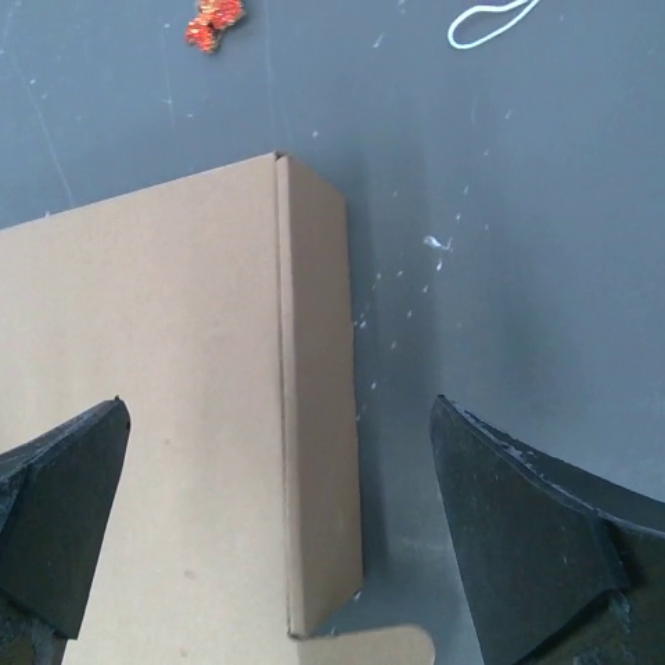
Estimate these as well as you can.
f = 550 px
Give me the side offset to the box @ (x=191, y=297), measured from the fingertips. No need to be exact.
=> 38mm to the left
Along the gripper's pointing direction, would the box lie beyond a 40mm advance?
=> Yes
